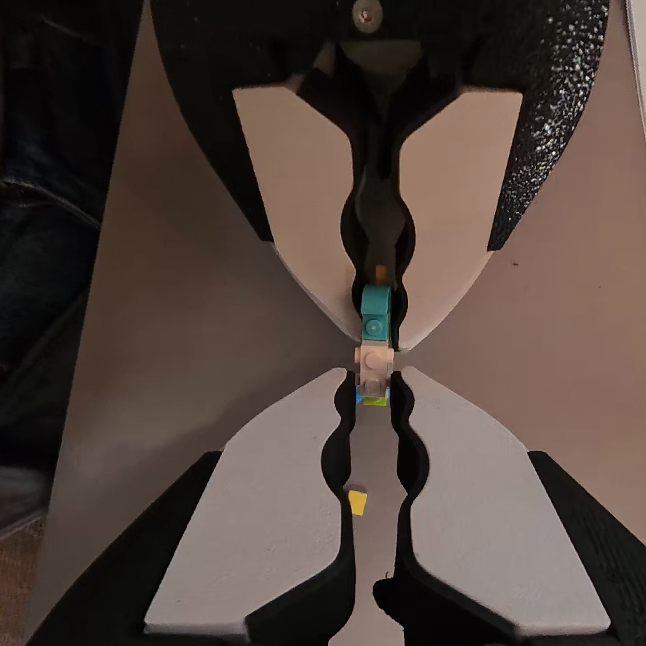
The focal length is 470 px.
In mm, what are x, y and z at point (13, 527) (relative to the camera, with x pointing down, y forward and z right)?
(109, 246, -157)

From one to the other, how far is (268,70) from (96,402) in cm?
15.6

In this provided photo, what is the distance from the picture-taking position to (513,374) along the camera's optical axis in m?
0.181

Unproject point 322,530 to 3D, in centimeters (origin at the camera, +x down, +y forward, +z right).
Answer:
(3.5, 7.3, 0.0)

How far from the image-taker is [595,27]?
97 mm

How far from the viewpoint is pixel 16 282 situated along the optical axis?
0.299m

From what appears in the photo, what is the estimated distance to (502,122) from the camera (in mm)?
111

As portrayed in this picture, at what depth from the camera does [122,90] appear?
1.032ft

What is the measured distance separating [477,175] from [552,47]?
1.11 inches

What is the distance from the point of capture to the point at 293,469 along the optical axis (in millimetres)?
87

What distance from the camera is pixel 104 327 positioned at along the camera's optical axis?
8.18 inches

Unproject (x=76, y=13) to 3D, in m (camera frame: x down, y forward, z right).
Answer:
(-0.156, 0.298, -0.125)

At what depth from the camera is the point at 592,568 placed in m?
0.061

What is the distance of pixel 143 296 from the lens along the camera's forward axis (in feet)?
0.671
